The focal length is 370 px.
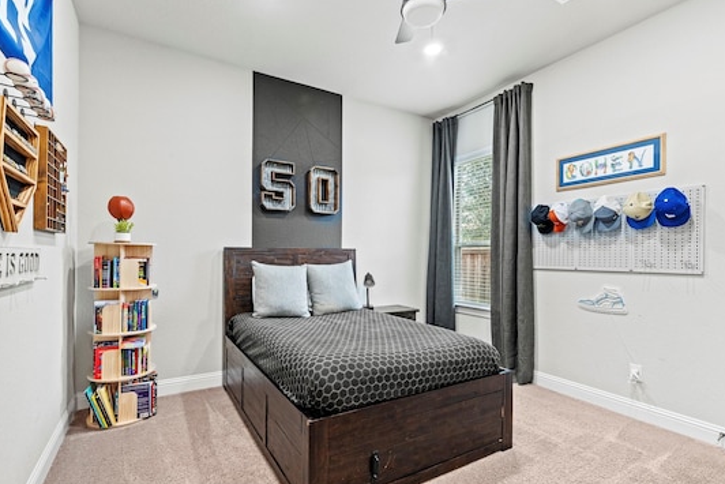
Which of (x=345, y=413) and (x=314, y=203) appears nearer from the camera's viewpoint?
(x=345, y=413)

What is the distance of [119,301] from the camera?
245 cm

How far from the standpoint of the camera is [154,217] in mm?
2983

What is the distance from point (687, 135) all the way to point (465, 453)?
2.49m

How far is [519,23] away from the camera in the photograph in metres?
2.78

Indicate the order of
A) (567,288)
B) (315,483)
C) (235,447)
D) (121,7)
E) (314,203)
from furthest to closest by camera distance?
(314,203), (567,288), (121,7), (235,447), (315,483)

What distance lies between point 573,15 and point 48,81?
3.31m

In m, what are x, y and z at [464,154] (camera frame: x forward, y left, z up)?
(4.32, -1.16, 0.99)

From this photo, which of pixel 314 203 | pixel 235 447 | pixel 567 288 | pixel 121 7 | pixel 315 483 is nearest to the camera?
pixel 315 483

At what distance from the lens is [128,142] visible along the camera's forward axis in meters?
2.91

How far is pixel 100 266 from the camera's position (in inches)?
95.7

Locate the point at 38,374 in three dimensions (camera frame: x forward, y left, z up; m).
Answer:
(1.75, 1.59, -0.65)

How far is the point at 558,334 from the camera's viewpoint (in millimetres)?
3215

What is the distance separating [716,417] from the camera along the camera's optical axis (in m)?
2.31

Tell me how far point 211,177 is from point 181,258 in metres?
0.75

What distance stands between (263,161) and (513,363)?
9.82 feet

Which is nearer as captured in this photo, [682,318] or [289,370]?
[289,370]

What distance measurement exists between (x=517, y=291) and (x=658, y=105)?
1726 millimetres

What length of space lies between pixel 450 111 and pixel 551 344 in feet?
9.12

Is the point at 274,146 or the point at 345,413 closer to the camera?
the point at 345,413

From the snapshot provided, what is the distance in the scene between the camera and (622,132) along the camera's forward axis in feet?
9.42

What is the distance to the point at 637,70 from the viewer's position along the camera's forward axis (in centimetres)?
280

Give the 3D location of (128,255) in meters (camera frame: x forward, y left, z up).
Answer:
(2.61, 1.68, -0.10)
